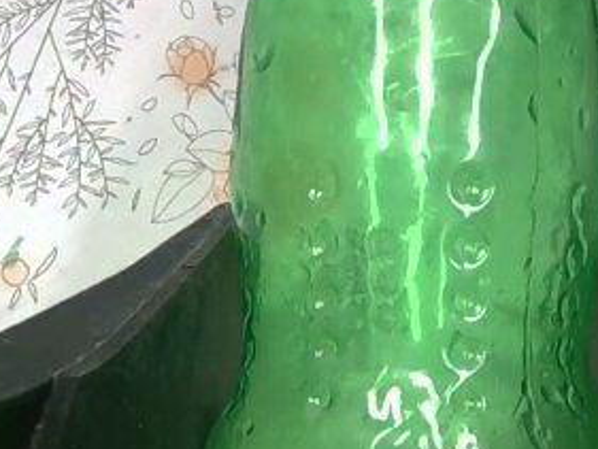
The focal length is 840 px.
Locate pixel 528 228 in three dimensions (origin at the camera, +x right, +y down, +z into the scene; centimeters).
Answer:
(2.9, 0.1, 10.3)

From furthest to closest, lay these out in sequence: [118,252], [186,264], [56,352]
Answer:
[118,252] → [186,264] → [56,352]

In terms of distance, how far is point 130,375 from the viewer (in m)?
0.097

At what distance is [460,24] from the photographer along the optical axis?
103 millimetres

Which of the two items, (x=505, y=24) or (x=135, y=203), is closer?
(x=505, y=24)

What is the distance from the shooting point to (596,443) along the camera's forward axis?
10.4cm

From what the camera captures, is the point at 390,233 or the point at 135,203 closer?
the point at 390,233

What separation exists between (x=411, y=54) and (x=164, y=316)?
44mm

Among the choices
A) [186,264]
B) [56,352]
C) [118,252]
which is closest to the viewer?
[56,352]

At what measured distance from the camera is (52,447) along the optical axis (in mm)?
79

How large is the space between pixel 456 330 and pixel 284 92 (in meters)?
0.038

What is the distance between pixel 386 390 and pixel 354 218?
21mm

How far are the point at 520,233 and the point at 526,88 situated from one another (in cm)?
1.9

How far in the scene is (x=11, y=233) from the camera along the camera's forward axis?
284 millimetres

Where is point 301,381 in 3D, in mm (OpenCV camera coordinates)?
(1, 19, 105)

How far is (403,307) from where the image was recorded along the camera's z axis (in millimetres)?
102

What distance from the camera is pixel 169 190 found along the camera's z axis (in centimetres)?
29.2

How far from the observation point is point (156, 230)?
28.8 cm

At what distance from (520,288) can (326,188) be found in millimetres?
27

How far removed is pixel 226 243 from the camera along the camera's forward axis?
5.23 inches

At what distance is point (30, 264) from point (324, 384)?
0.653 feet

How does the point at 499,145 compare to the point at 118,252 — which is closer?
the point at 499,145

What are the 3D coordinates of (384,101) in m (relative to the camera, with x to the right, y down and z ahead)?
(0.011, -0.015, 0.103)
